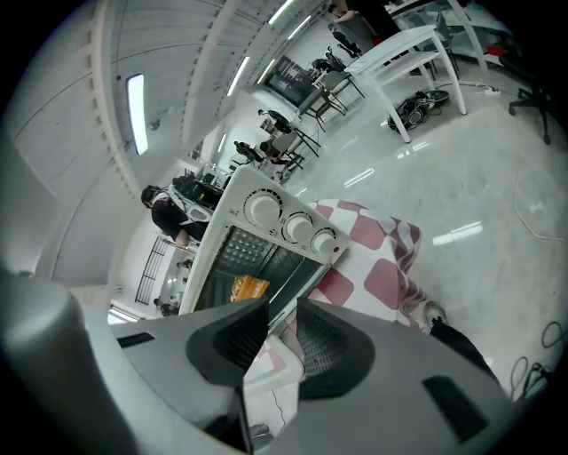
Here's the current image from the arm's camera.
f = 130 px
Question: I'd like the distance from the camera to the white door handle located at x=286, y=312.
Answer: Approximately 319 millimeters

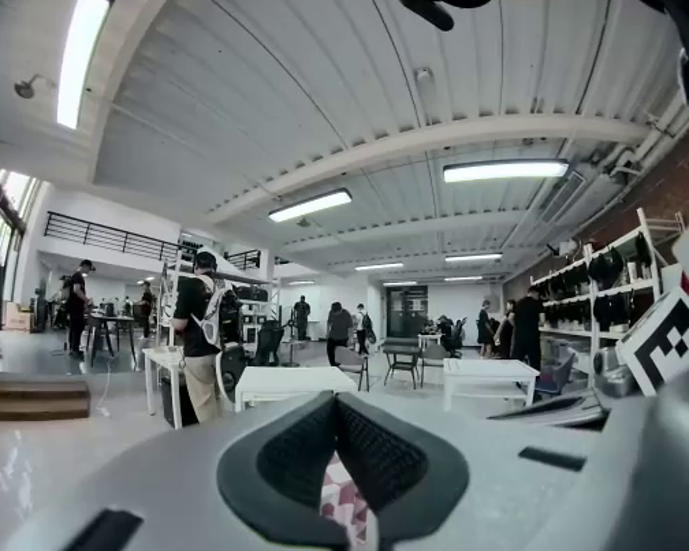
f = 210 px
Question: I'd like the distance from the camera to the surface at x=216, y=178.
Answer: Approximately 2267 millimeters

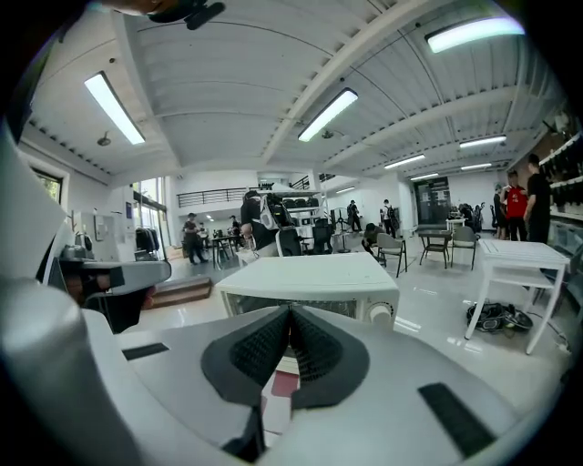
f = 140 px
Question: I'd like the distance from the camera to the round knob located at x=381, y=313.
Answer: Approximately 198 millimeters

